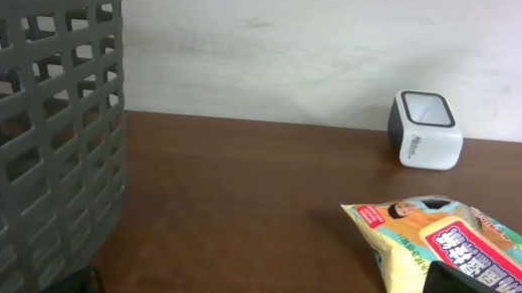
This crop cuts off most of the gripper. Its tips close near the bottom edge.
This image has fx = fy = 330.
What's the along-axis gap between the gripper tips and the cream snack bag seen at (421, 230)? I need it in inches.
7.1
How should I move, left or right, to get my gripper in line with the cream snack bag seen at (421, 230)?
right
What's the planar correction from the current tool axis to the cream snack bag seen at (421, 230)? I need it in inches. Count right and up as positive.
(5.8, -4.7)
